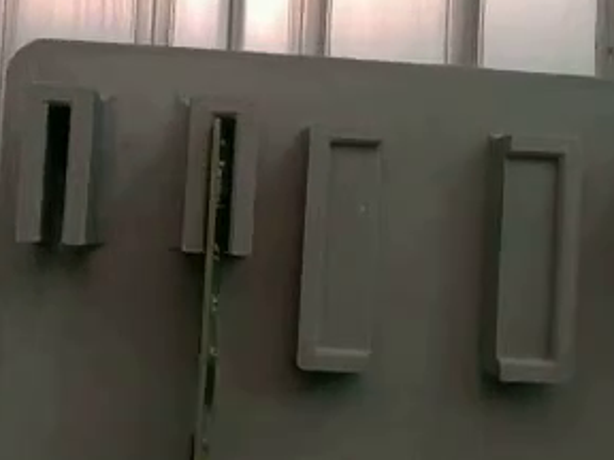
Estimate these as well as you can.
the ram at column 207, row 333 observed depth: 19.5 centimeters
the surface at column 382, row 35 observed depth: 22.0 centimeters
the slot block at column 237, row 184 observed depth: 18.4 centimeters
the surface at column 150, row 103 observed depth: 20.0 centimeters
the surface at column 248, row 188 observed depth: 18.5 centimeters
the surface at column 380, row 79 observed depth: 21.2 centimeters
